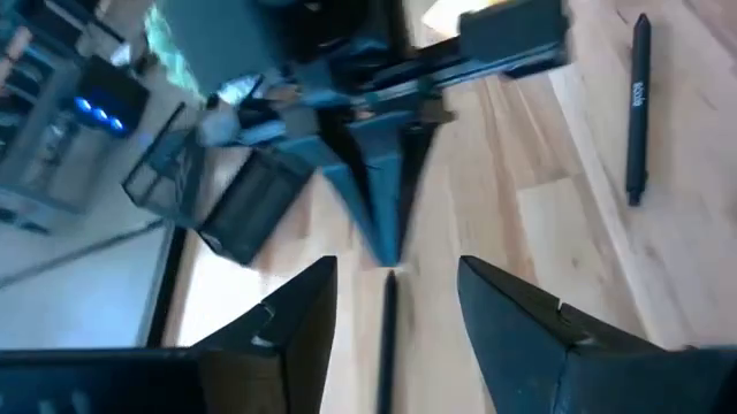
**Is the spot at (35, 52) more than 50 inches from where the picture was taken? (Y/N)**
Y

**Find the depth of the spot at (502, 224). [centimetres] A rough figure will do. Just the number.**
25

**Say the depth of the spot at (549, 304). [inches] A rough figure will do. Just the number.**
3

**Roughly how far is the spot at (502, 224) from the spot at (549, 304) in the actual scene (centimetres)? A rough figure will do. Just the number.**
19

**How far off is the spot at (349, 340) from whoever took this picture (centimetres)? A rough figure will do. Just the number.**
28

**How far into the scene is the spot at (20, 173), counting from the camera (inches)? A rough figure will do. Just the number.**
117

